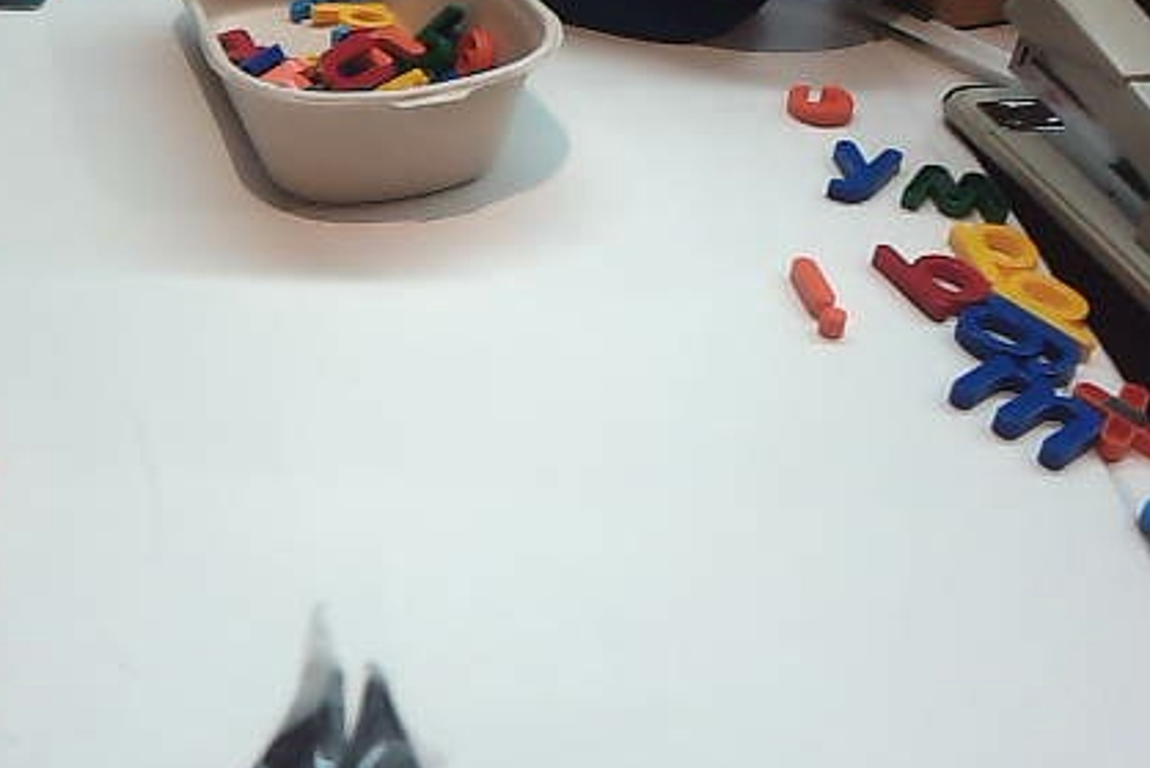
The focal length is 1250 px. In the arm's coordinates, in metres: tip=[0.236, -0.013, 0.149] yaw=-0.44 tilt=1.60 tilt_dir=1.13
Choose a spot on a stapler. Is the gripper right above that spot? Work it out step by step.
Stapler: pixel (1104, 128)
Spot straight below the gripper: below the image
Error right in the image: about 0.205 m
Error up in the image: about 0.294 m
Image right, in the arm's axes = (cos(yaw), sin(yaw)) = (cos(-0.44), sin(-0.44)) = (0.905, -0.426)
Image up, in the arm's axes = (-sin(yaw), cos(yaw)) = (0.426, 0.905)
Move = error right * image right + error up * image up = 0.205 * (0.905, -0.426) + 0.294 * (0.426, 0.905) = (0.311, 0.179) m
New position = tip + move = (0.236, -0.013) + (0.311, 0.179) = (0.547, 0.166) m
Distance to move = sqrt(0.311^2 + 0.179^2) = 0.359 m
Lined up (within 0.02 m)? 0.359 >= 0.02, so no
